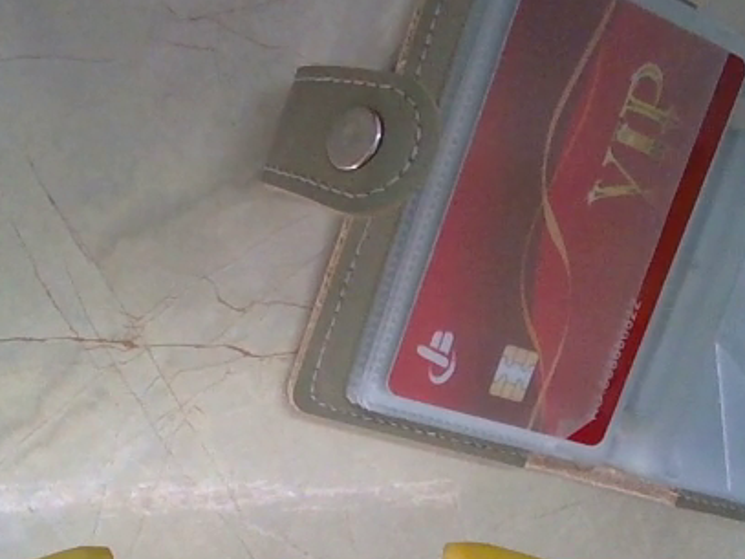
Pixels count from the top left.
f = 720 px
**In standard image coordinates, is the x value of the red credit card at pixel (608, 101) less than half the image width?
(a) yes (b) no**
b

**If the photo were rotated a quarter turn clockwise, would the red credit card at pixel (608, 101) end up nearer the top or bottom?
(a) top (b) bottom**
b

